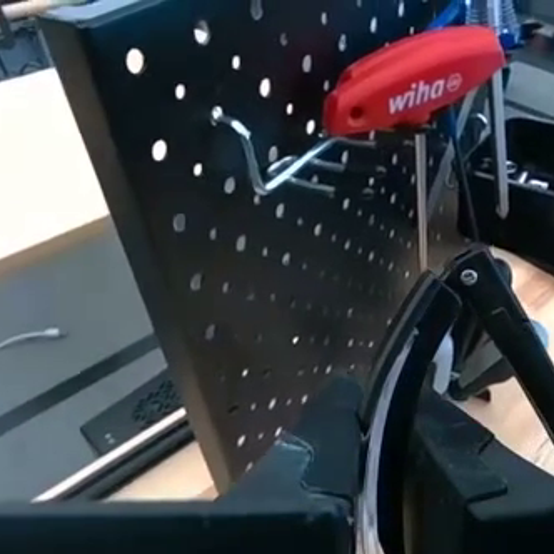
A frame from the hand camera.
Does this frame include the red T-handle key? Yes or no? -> Yes.
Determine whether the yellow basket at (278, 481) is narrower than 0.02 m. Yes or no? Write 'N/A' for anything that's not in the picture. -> N/A
